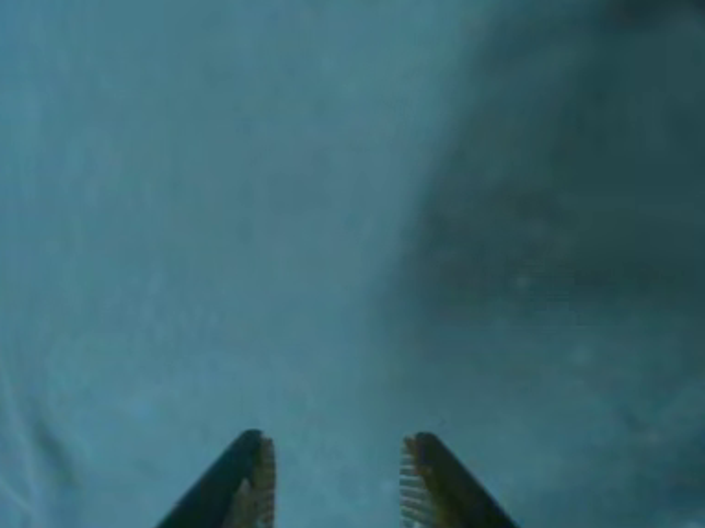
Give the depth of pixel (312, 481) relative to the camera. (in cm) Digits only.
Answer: 21.0
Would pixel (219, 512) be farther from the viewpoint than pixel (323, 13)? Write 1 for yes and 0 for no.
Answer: 0
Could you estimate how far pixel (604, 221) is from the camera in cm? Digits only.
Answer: 14.4
